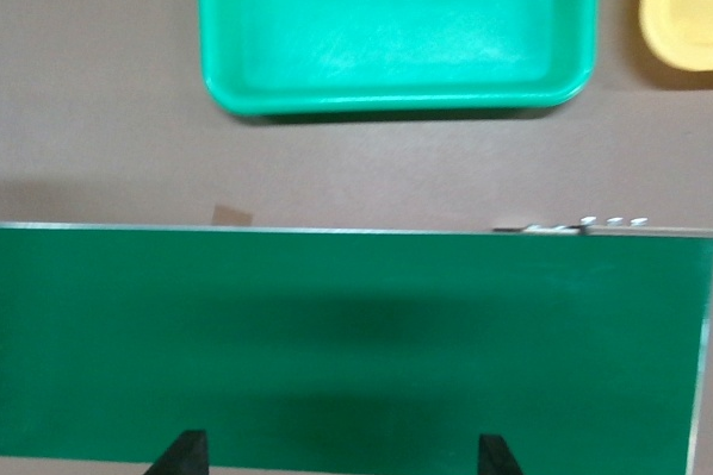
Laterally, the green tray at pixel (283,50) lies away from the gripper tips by five centimetres to the left.
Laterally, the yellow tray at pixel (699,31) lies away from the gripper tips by twenty-two centimetres to the right.
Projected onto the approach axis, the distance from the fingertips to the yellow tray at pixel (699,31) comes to sixteen centimetres.
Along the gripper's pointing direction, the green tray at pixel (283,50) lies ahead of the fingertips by eighteen centimetres.
